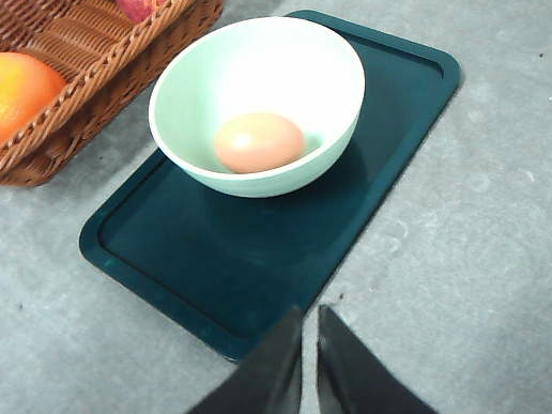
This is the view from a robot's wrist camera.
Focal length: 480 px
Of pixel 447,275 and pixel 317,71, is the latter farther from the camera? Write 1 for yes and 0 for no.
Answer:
1
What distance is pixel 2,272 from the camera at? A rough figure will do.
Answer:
34 cm
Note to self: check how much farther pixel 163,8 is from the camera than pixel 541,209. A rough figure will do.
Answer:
7 cm
